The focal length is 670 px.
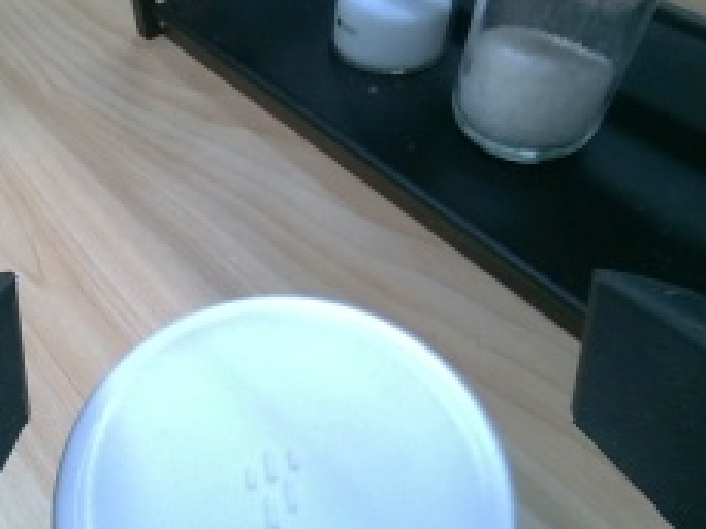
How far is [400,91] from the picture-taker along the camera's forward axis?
0.322 meters

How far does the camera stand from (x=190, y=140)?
312 mm

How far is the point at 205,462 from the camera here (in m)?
0.088

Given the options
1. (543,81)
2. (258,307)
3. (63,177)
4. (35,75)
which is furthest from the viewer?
(35,75)

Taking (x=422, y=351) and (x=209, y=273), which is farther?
(x=209, y=273)

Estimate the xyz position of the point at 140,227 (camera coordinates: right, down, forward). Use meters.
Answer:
(-0.091, -0.016, 0.277)

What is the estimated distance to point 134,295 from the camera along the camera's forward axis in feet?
0.837

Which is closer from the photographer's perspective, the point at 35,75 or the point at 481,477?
the point at 481,477

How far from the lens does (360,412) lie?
9.4cm

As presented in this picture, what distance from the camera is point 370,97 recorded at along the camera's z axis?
12.51 inches

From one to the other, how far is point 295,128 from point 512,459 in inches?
6.75

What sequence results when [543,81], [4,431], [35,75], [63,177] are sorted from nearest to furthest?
[4,431]
[543,81]
[63,177]
[35,75]

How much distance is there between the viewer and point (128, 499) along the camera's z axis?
0.275 ft

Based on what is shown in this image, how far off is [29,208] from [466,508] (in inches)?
9.95

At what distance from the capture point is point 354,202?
11.58 inches

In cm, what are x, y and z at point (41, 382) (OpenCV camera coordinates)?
(-11.2, 4.3, 22.8)

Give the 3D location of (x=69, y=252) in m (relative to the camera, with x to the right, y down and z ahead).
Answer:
(-0.118, -0.005, 0.265)

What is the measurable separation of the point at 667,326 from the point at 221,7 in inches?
12.82

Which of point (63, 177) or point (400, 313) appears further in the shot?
point (63, 177)

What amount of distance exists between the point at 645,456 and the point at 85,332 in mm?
204

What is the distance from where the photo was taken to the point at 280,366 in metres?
0.097

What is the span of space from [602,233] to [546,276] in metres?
0.033
